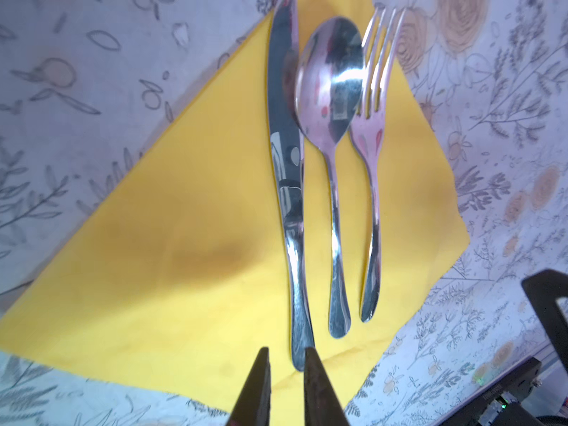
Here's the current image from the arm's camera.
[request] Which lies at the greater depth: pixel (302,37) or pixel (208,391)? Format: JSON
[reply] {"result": "pixel (208,391)"}
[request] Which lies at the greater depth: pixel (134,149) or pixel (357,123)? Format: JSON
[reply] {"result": "pixel (357,123)"}
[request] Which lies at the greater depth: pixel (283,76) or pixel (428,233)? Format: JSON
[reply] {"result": "pixel (428,233)"}
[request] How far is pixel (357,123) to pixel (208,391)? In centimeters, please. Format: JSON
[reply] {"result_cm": 16.0}
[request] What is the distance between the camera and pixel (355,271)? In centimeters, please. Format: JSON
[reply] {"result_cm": 15.0}
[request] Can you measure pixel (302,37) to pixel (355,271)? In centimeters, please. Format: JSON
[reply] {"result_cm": 12.0}
